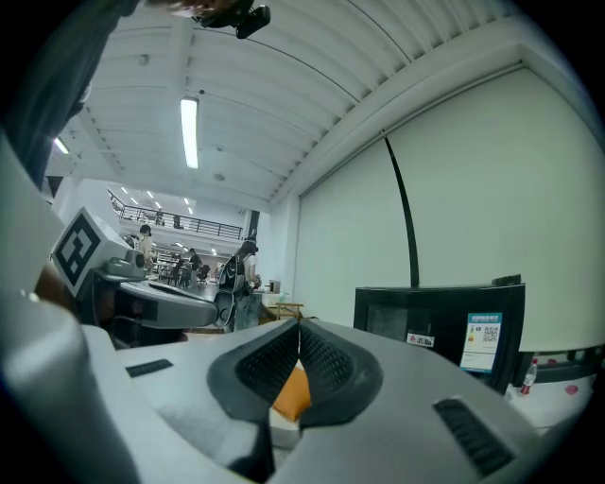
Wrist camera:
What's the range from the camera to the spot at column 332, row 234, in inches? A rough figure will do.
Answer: Close to 66in.
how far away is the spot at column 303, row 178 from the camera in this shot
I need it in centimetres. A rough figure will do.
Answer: The spot at column 303, row 178 sits about 210cm away.
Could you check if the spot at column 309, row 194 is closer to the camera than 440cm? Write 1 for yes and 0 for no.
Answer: 1
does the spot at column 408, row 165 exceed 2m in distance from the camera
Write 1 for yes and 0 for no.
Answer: 0
